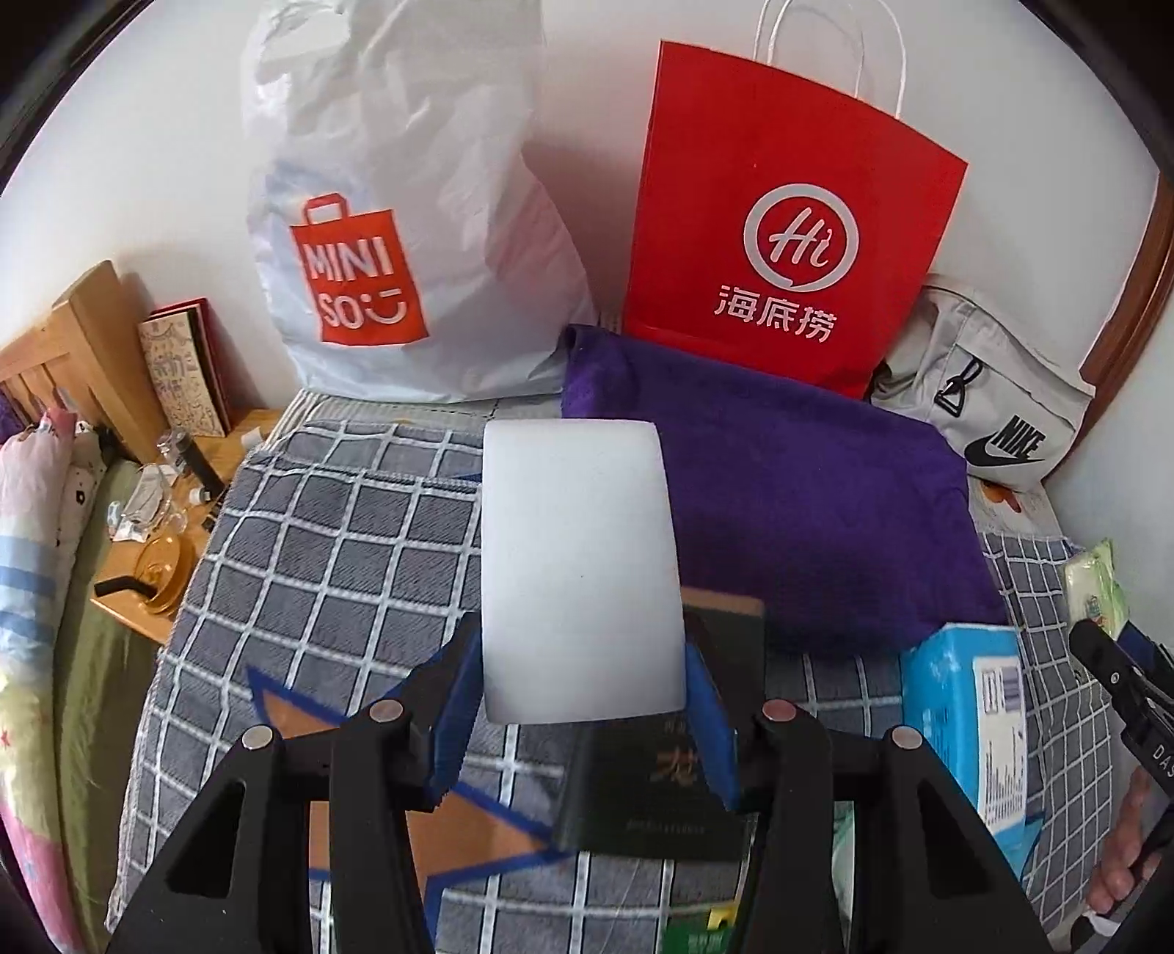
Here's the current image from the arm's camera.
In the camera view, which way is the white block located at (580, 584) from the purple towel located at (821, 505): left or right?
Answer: left
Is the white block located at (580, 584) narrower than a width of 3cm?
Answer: no
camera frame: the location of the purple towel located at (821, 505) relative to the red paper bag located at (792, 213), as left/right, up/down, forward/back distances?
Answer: 4cm to the right, then 19cm down, then 8cm forward
